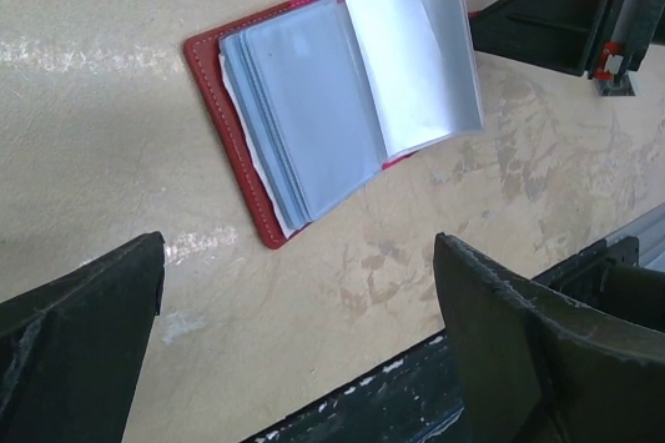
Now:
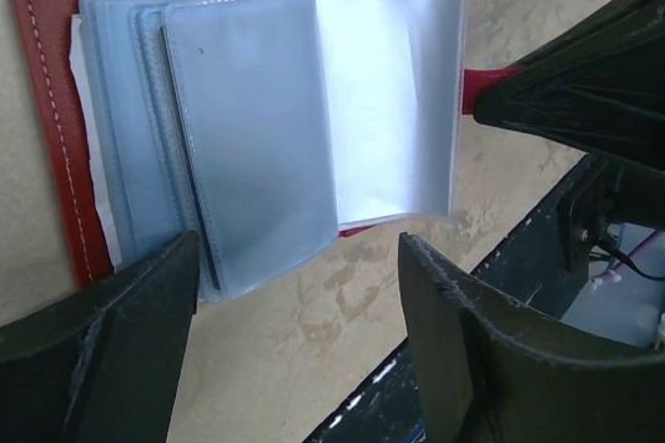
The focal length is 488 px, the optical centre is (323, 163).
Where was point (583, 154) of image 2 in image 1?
[574, 252]
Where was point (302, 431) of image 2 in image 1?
[323, 385]
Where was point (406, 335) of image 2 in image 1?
[413, 343]
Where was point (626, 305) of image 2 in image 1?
hidden
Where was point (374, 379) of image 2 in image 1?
[384, 369]
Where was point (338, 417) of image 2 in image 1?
[352, 388]
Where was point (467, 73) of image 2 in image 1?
moved
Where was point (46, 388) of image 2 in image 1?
on the gripper
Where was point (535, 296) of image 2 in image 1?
hidden
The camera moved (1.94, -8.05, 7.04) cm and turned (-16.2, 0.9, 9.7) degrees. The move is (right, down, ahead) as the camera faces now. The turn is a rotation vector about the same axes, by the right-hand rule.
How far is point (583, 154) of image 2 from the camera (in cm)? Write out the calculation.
Same point in image 1: (574, 252)
Lens distortion: small
With the camera's turn undone = (574, 252) rotated by (16.2, -0.9, -9.7) degrees = (564, 71)
Shift in y = 71 − 154 = -83 px
Pixels from centre = 71 − 163 = -92 px
Depth = (focal length × move down − pixels from centre × move ahead) / shift = (488 × (-8.05) − (-92) × 7.04) / (-83) = (-3928.4 − (-647.68)) / (-83) = -3280.72 / (-83) = 39.5 cm
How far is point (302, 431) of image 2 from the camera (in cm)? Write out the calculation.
Same point in image 1: (323, 385)
Lens distortion: small
With the camera's turn undone = (323, 385) rotated by (16.2, -0.9, -9.7) degrees = (339, 232)
Shift in y = 232 − 431 = -199 px
Pixels from centre = 232 − 163 = 69 px
Depth = (focal length × move down − pixels from centre × move ahead) / shift = (488 × (-8.05) − 69 × 7.04) / (-199) = (-3928.4 − 485.76) / (-199) = -4414.16 / (-199) = 22.2 cm
